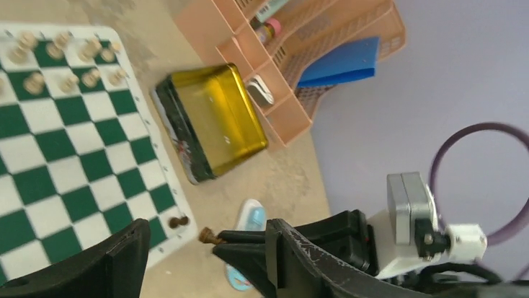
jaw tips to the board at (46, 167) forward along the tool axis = 0.16 meters
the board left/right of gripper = Left
